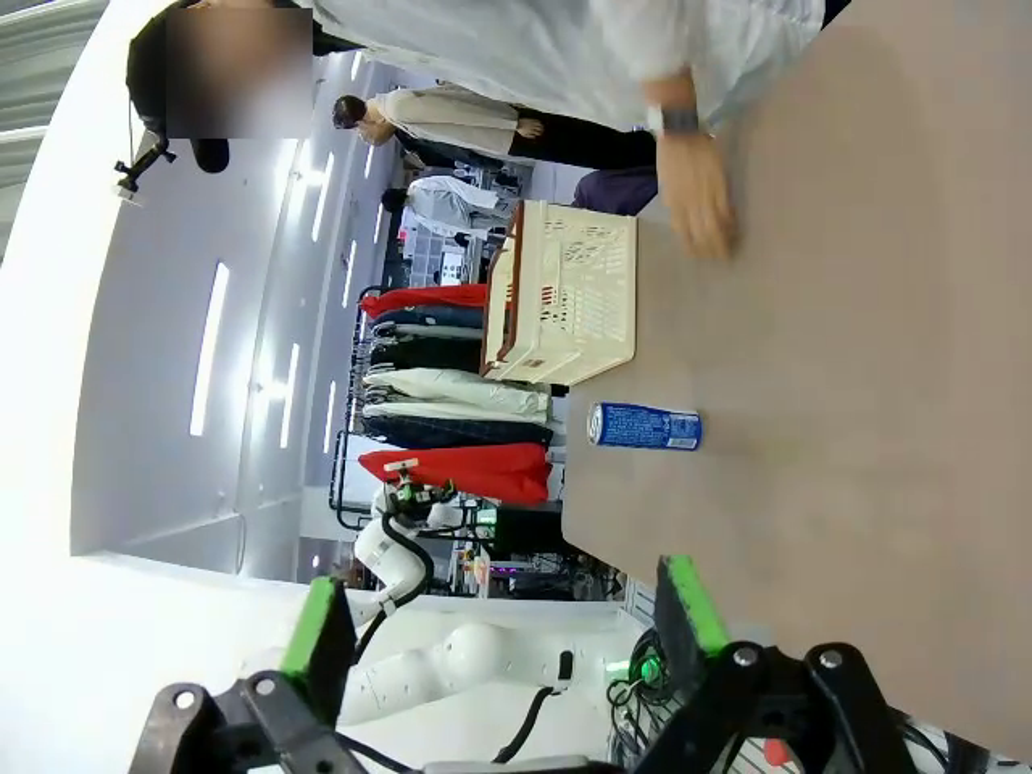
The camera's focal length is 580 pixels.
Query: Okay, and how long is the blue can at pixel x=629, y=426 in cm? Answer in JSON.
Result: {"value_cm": 14.1}
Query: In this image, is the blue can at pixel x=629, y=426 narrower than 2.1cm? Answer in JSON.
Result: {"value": false}
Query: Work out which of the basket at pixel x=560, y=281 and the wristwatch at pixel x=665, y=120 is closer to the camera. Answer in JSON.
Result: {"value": "wristwatch"}
